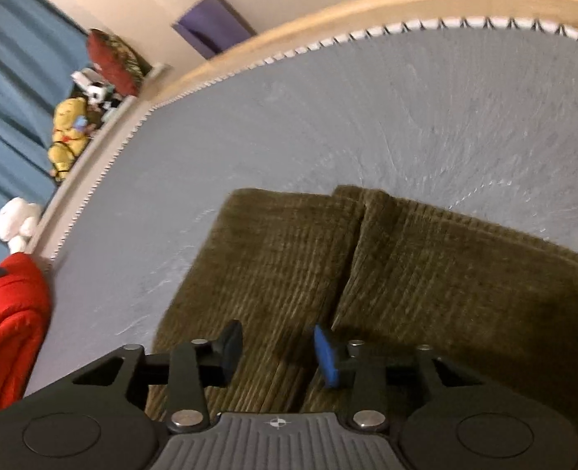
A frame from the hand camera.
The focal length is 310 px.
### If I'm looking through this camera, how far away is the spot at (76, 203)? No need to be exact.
It's about 113 centimeters away.

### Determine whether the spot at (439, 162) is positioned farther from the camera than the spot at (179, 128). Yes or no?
no

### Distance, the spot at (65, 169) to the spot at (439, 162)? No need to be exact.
About 161 centimeters apart.

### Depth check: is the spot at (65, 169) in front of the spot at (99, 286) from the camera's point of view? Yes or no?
no

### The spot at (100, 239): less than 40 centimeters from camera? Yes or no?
no

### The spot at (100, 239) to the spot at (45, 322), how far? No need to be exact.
35 centimeters or so.

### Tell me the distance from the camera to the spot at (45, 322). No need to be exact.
Close to 70 centimeters.

